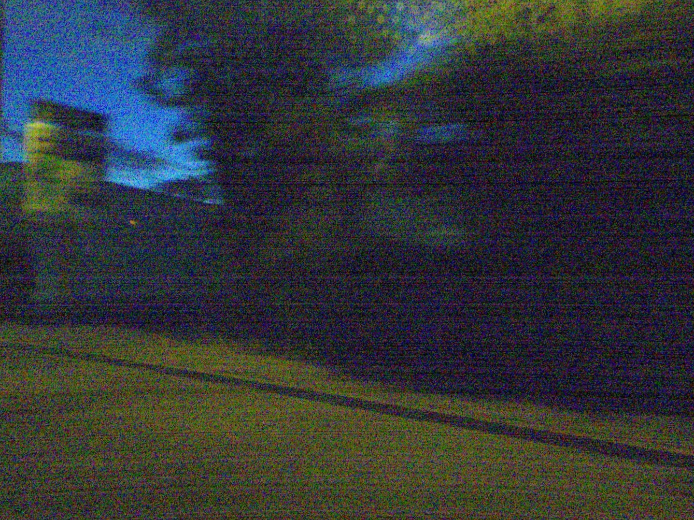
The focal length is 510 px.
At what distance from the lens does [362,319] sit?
320 inches

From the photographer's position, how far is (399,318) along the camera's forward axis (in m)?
8.31

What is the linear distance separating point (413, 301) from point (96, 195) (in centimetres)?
1009

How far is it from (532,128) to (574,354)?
246 cm

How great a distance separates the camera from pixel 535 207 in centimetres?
638

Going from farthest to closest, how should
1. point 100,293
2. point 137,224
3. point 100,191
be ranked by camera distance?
point 137,224 → point 100,293 → point 100,191

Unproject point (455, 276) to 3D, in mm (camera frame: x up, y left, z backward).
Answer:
(-210, -1412, -6708)

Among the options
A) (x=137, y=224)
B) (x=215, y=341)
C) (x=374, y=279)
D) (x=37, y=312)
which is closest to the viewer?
(x=374, y=279)

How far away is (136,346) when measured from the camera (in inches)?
347

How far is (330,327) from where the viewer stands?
8213mm

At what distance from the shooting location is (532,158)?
5671 millimetres

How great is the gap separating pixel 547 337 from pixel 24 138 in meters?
12.3

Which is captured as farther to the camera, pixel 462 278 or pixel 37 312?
pixel 37 312

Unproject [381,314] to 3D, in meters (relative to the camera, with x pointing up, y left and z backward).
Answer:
(-0.82, -0.53, -8.01)

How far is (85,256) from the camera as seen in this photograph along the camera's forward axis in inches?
673

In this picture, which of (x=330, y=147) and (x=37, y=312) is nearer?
(x=330, y=147)

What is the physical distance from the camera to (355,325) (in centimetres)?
806

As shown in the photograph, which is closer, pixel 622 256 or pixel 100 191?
pixel 622 256

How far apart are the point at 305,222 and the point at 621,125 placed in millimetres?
5076

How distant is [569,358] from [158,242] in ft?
57.7

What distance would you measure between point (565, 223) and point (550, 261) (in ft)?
2.77

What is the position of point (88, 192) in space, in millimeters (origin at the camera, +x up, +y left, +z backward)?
(1735, 6925, -13325)

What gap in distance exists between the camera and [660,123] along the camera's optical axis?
5.58m
